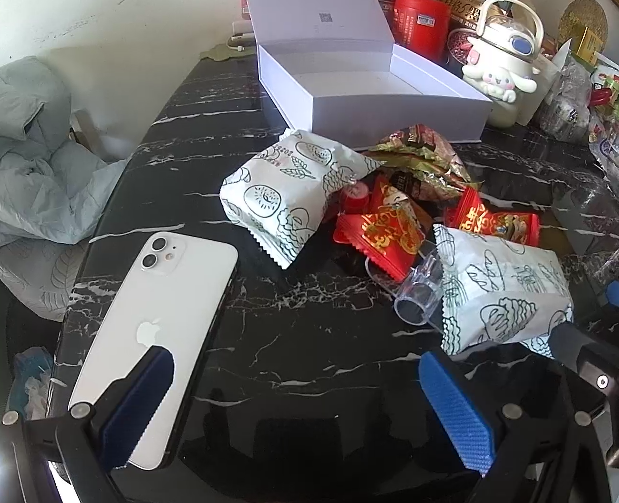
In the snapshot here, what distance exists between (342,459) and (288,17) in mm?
500

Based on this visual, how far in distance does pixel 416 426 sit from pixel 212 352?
0.119 metres

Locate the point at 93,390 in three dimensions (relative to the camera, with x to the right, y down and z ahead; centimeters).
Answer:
(-12.3, 7.9, 11.9)

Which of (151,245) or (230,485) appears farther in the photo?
(151,245)

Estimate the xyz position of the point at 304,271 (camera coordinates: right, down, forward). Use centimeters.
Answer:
(-0.3, 1.2, 18.3)

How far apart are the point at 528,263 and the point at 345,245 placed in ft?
0.393

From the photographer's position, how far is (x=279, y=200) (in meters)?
0.160

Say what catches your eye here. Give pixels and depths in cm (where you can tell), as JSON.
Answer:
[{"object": "white phone", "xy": [164, 336], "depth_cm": 14.4}, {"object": "grey jacket", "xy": [6, 155]}, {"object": "clear small cup", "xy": [417, 293]}]

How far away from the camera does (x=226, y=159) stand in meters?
0.251

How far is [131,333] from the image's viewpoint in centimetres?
14.3

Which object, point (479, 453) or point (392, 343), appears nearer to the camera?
point (479, 453)

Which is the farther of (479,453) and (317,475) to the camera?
(317,475)

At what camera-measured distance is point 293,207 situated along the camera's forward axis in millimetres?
159

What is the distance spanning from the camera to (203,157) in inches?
10.03

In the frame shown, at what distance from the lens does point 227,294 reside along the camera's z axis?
17.1 centimetres

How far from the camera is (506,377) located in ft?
0.461

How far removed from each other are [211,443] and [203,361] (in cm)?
4.6

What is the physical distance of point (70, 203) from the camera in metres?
0.531
